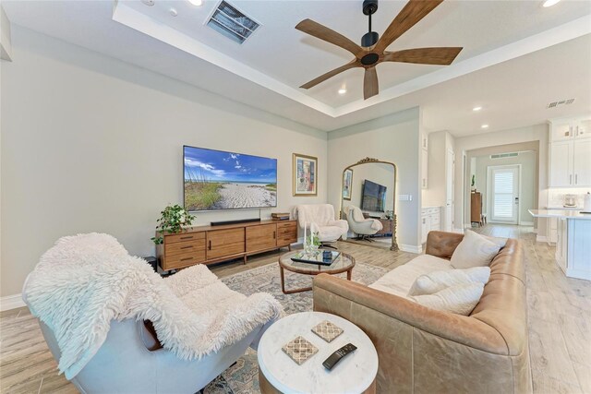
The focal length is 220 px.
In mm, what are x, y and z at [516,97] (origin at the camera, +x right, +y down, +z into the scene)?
(3817, -1721, 3717)

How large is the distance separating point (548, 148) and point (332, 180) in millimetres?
4868

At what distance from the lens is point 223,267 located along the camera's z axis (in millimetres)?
3379

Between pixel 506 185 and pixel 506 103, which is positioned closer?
pixel 506 103

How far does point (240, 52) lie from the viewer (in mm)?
2846

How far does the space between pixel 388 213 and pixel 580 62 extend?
3213mm

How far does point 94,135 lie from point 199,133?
1260 millimetres

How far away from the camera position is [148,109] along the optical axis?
9.73 ft

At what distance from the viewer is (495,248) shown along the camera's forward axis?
6.03 feet

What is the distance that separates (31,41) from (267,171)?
10.3 ft

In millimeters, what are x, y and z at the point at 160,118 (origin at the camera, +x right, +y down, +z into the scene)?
(-1926, -1118, 3066)

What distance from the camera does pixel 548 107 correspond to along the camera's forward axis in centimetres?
414

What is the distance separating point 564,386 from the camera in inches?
51.4

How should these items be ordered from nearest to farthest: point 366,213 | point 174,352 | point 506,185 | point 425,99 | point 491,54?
point 174,352
point 491,54
point 425,99
point 366,213
point 506,185

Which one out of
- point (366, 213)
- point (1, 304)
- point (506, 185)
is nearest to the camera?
point (1, 304)

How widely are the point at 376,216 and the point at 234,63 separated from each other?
3.91 metres

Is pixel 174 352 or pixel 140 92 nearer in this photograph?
pixel 174 352

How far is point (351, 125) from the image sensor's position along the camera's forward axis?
5.20 metres

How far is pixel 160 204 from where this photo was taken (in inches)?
121

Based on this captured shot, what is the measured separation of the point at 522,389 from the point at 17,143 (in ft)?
13.3

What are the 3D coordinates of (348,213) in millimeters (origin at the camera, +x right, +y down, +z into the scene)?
(1271, 398, 5156)

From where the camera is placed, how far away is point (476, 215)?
25.1 feet

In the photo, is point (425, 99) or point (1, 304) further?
point (425, 99)
